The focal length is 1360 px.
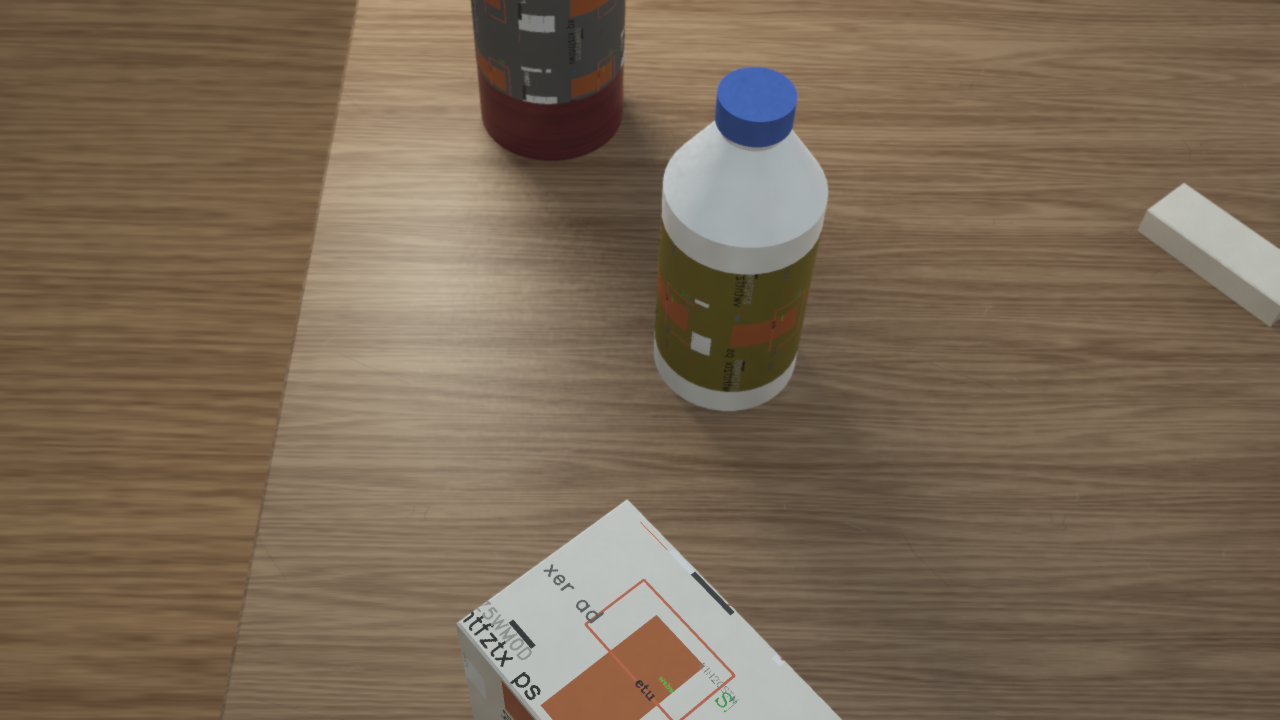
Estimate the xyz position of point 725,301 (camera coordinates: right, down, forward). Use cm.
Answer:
(3.5, -2.4, 55.3)

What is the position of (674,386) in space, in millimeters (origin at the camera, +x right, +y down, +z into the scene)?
(16, 12, 618)

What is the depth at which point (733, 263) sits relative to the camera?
0.534 meters

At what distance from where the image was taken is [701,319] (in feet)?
1.863

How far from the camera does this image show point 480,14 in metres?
0.651

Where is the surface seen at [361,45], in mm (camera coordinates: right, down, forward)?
(-155, -175, 756)

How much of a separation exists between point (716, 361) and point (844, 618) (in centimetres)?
12.1

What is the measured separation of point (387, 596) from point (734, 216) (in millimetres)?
209

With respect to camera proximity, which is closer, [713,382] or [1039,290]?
[713,382]

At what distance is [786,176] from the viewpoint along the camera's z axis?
0.520 meters

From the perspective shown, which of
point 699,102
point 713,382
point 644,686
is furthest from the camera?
point 699,102

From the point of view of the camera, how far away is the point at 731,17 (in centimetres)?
77.9

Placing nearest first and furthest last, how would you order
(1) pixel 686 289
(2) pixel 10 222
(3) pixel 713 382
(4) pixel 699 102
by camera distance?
(1) pixel 686 289 → (3) pixel 713 382 → (4) pixel 699 102 → (2) pixel 10 222

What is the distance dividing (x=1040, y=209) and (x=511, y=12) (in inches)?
11.23

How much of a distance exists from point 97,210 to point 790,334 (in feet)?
3.981

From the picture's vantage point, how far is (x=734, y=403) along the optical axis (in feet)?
2.005

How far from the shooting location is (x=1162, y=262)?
0.676 metres

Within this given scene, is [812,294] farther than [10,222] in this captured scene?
No

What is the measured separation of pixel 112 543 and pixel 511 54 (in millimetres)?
862

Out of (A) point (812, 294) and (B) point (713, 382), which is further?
(A) point (812, 294)

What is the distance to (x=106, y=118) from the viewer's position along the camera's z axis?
166.0 cm

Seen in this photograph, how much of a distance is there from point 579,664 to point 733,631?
4.2cm

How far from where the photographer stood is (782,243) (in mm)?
528
